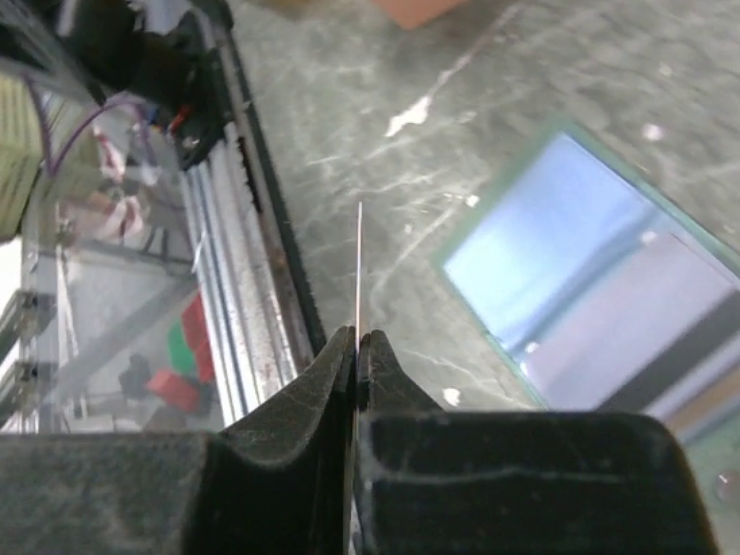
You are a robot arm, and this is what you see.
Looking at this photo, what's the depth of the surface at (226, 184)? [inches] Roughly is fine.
Close to 19 inches.
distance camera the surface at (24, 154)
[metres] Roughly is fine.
Looks like 0.89 metres.
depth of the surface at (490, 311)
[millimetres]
I'd say 266 millimetres.
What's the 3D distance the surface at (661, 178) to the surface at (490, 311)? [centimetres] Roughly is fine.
Roughly 10 centimetres.
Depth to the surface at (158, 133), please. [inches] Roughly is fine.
The camera is 24 inches from the surface at (158, 133).
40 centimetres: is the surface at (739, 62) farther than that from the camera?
No
